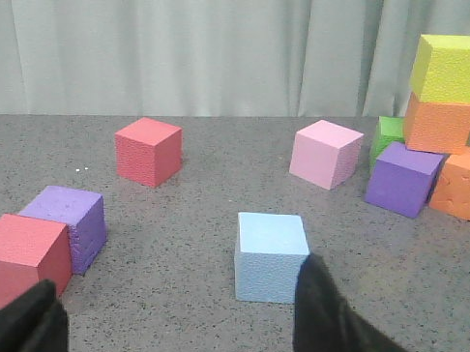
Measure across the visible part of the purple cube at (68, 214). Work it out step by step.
Actual size ≈ 8.1 cm
Edge pixels: (45, 189), (100, 248)
Size in the image = √((100 − 45)² + (248 − 189)²) = 81 px
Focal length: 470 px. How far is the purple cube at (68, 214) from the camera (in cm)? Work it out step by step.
Depth = focal length × actual size ÷ size in the image = 470 × 8.1 ÷ 81 = 47.0 cm
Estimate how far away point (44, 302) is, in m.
0.10
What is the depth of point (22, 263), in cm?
38.4
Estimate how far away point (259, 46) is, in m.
0.74
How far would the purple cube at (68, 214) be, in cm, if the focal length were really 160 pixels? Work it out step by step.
Depth = focal length × actual size ÷ size in the image = 160 × 8.1 ÷ 81 = 16.0 cm
